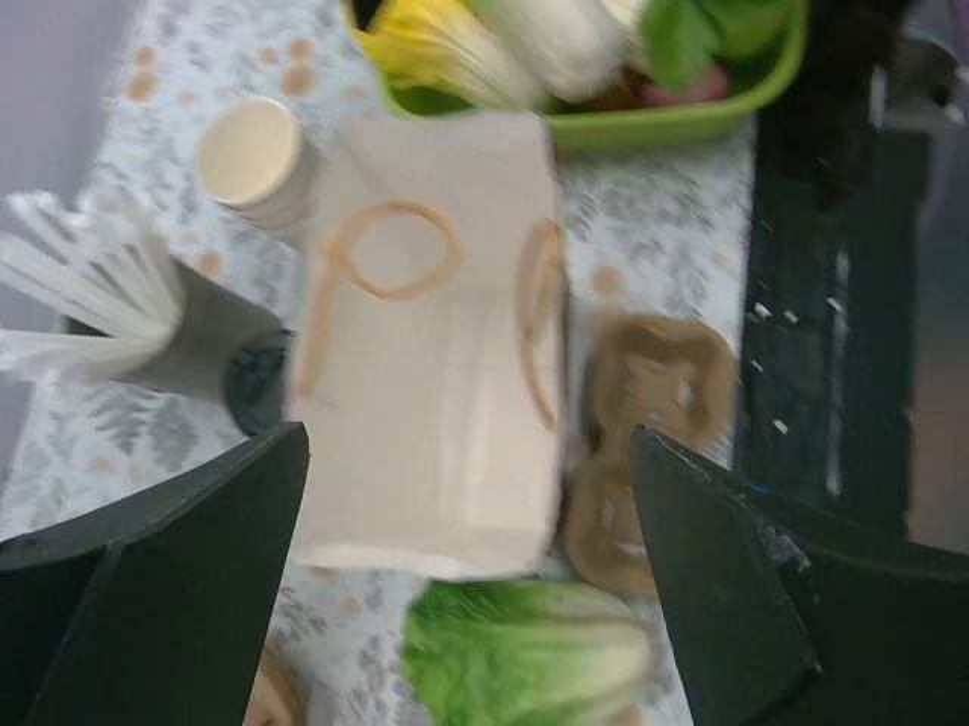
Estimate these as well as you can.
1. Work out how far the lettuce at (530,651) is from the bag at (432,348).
9.7 in
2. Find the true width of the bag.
4.8 in
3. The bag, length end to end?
8.3 in
